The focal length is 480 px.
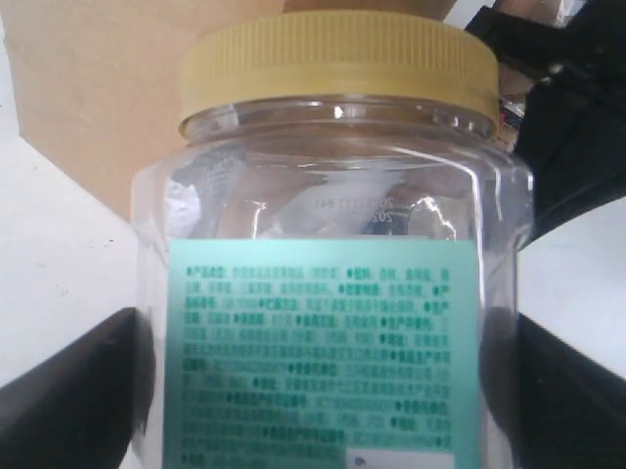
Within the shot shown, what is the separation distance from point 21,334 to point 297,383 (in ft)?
0.718

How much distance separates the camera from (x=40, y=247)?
0.255 m

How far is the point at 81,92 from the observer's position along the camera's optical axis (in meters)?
0.217

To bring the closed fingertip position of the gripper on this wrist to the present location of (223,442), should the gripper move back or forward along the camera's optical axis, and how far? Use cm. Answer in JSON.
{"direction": "back", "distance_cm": 5.9}

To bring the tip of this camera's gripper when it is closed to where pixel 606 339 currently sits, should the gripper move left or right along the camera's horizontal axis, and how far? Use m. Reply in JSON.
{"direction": "right", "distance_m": 0.208}

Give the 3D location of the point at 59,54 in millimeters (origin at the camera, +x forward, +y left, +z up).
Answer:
(209, 108, 68)

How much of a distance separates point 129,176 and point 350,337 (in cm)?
20.6

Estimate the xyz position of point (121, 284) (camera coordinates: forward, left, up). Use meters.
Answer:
(0.257, 0.101, -0.038)

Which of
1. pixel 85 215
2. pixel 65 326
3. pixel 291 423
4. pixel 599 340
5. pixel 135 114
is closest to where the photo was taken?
pixel 291 423

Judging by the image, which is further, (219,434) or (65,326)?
(65,326)

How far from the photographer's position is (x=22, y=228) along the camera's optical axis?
0.846ft

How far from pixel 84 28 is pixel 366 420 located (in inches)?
7.40

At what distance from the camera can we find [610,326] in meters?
0.354

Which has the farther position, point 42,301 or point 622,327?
point 622,327

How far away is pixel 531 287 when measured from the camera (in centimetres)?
35.2

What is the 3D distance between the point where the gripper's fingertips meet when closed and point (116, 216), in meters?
0.199

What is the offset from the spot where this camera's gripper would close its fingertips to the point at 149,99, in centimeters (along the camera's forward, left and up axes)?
(7.0, 6.5, 7.7)

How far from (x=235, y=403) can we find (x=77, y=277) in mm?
221

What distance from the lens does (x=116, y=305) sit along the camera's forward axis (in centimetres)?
25.0

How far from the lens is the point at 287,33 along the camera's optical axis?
7.4 centimetres

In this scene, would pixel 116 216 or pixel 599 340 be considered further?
pixel 599 340

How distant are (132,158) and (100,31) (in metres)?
0.061

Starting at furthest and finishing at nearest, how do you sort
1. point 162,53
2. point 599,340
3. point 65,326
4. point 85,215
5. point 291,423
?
point 599,340
point 85,215
point 65,326
point 162,53
point 291,423

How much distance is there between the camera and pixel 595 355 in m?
0.333

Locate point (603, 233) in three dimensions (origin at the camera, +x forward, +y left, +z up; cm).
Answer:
(41.9, -25.2, -1.7)

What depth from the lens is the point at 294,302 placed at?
0.063 meters

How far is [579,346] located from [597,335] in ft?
0.073
